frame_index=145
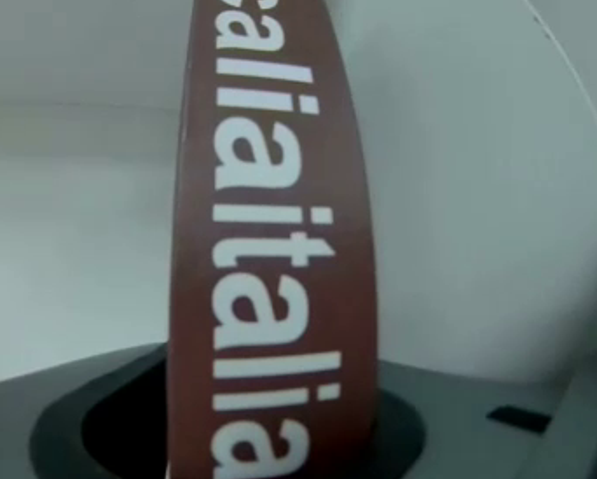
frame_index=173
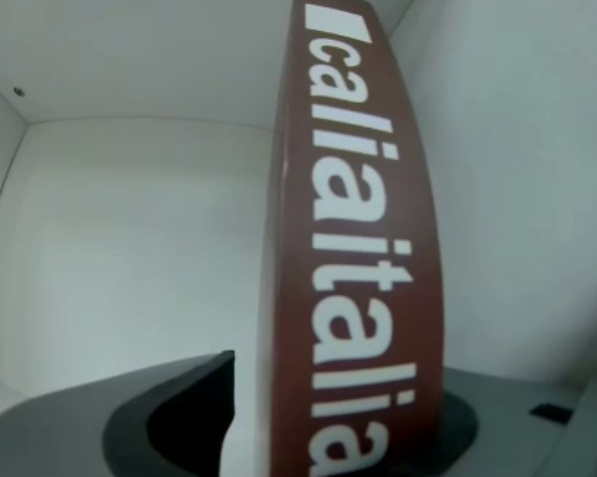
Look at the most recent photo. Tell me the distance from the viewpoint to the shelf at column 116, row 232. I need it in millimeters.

The shelf at column 116, row 232 sits about 155 mm away.

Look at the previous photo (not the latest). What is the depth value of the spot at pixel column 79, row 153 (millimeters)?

Roughly 174 mm from the viewpoint.

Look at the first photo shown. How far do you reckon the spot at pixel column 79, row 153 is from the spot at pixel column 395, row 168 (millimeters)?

Approximately 248 mm.

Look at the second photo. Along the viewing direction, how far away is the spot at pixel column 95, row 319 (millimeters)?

137 mm from the camera.

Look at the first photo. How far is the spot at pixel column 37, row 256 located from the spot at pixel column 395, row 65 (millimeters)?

Just about 279 mm.

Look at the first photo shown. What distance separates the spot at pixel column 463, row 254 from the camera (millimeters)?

It's about 81 mm away.

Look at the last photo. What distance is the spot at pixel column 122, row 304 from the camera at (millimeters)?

The spot at pixel column 122, row 304 sits about 147 mm away.

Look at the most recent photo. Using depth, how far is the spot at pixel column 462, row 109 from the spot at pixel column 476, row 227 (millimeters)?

~68 mm

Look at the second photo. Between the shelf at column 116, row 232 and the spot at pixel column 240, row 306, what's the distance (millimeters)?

Roughly 123 mm in a straight line.

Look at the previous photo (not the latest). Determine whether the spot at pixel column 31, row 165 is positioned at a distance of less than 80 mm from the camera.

No

